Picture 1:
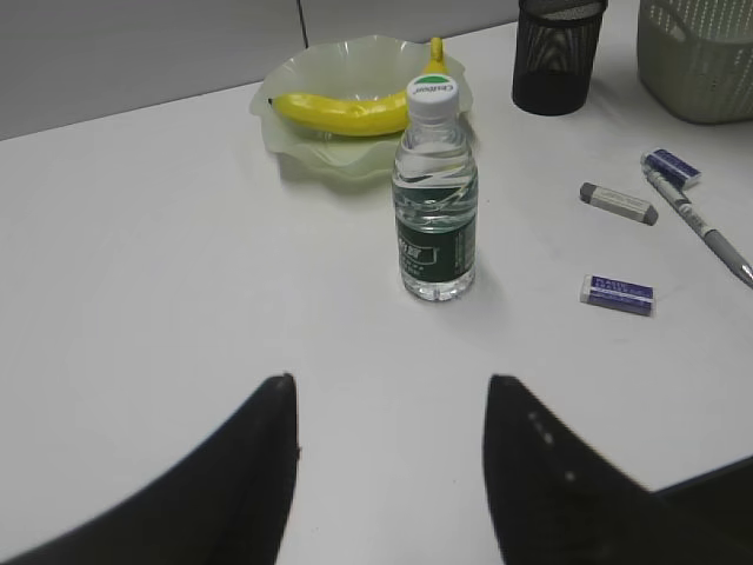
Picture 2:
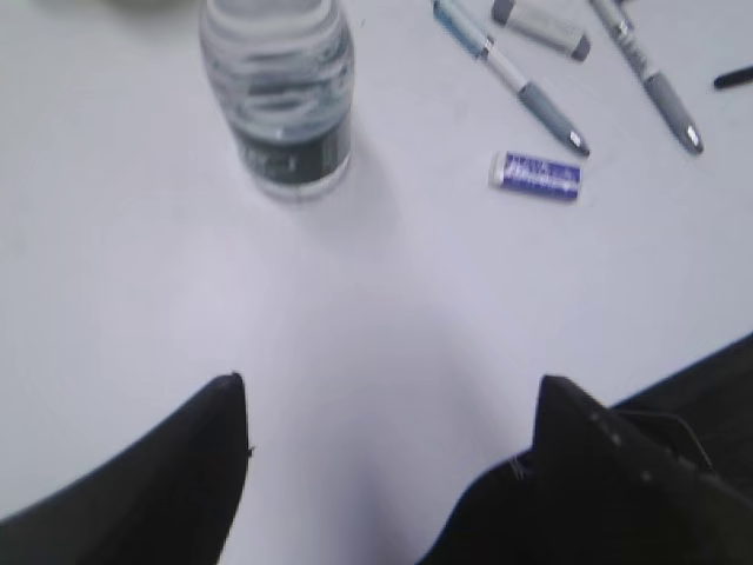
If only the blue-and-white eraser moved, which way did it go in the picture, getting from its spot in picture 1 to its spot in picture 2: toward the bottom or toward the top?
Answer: toward the top
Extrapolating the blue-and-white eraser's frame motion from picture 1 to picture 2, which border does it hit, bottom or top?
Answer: top
